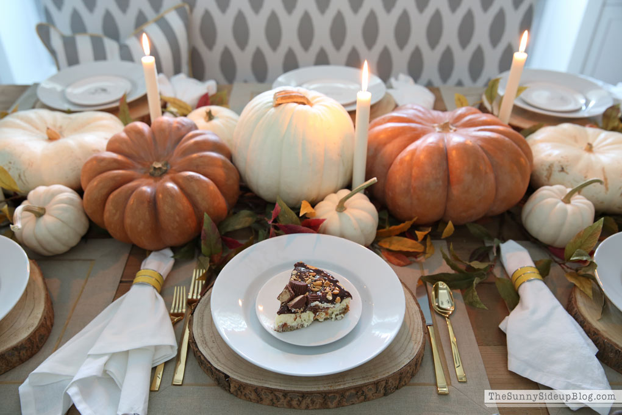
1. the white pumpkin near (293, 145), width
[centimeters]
19.7 centimeters
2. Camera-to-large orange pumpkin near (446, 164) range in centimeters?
102.5 centimeters
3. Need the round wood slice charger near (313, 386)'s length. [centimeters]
28.3 centimeters
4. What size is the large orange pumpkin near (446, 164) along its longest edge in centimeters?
27.3 centimeters
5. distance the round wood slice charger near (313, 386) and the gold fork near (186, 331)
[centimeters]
21.0 centimeters
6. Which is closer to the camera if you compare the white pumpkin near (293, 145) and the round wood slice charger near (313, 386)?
the round wood slice charger
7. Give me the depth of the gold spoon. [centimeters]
92.3 centimeters
